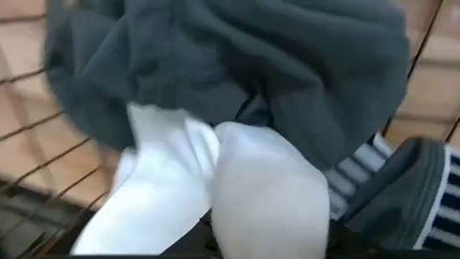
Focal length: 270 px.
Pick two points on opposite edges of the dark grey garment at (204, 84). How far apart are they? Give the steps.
Physical size: about 13.8 cm
Opposite edges: (50, 84), (405, 84)
Size in pixels = 405 - 50 = 355 px
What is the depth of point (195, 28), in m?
0.088
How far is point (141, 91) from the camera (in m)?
0.099
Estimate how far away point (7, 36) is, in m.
0.161
